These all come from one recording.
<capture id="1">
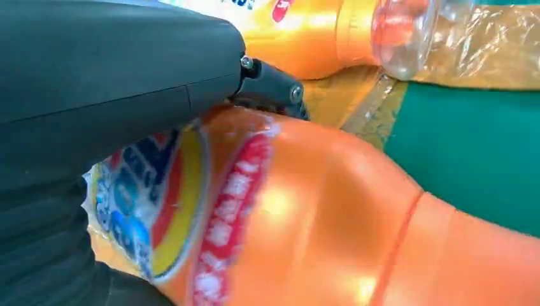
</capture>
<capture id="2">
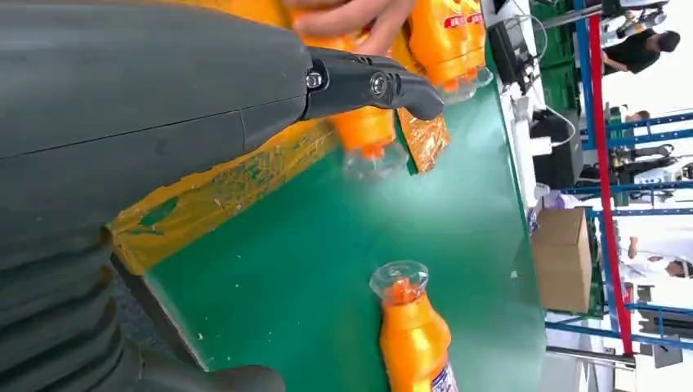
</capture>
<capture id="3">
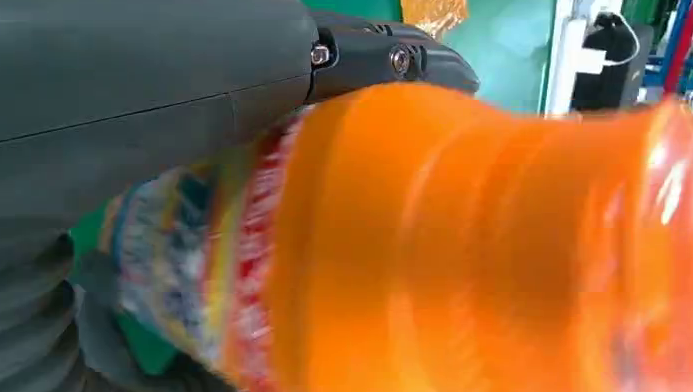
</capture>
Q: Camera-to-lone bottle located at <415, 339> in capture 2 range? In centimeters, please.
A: around 34.8 cm
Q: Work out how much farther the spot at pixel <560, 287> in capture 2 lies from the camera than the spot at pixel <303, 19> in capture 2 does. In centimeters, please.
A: around 53.3 cm
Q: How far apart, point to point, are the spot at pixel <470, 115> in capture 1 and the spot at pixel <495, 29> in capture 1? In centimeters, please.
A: around 6.4 cm
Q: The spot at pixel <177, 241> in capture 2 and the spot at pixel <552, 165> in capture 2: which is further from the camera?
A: the spot at pixel <552, 165> in capture 2
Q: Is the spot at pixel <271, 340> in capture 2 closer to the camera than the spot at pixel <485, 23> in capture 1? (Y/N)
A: N
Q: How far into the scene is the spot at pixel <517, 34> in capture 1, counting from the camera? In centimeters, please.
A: around 15.5 cm
